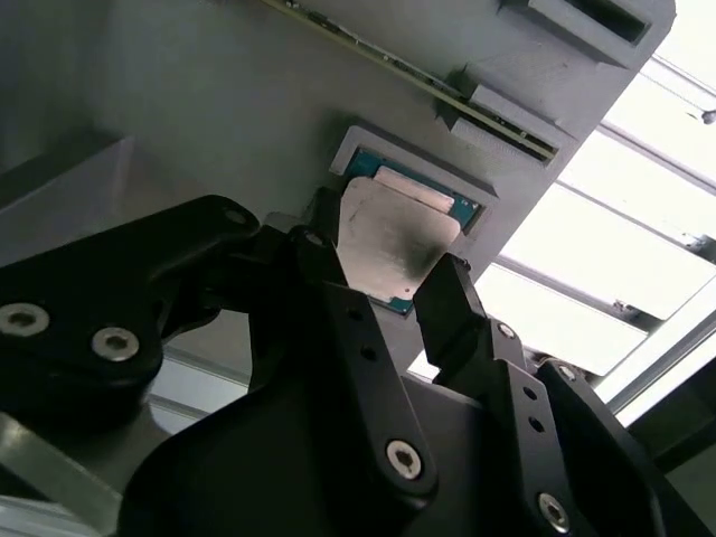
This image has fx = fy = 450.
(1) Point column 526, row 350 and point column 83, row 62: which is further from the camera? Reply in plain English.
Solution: Point column 526, row 350 is more distant.
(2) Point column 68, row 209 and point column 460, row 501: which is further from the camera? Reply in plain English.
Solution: Point column 68, row 209 is more distant.
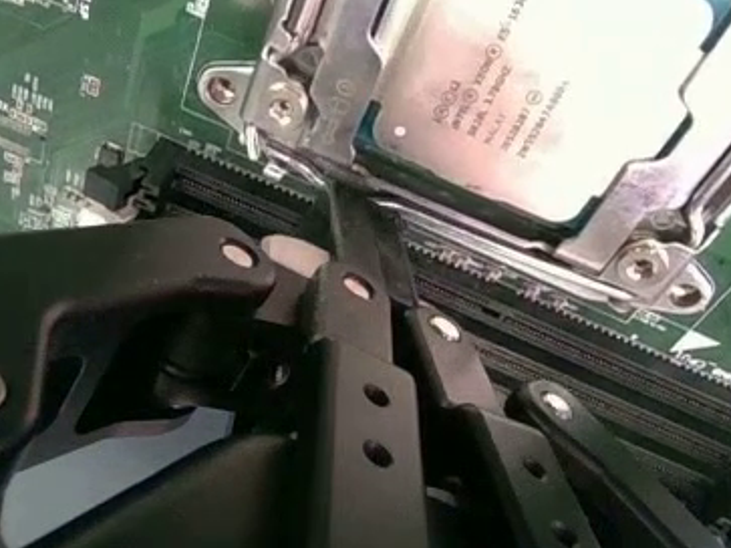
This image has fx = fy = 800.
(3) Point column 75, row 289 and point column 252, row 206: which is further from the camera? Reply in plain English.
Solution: Point column 252, row 206 is more distant.
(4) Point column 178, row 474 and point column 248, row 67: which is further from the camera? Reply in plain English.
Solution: Point column 248, row 67 is more distant.
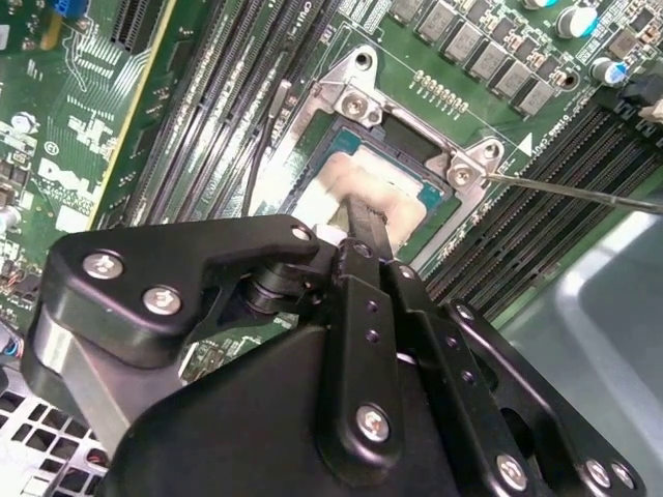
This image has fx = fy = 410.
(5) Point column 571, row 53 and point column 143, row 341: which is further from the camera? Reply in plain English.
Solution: Point column 571, row 53 is more distant.
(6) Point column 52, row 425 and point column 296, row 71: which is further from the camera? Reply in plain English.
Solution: Point column 52, row 425 is more distant.
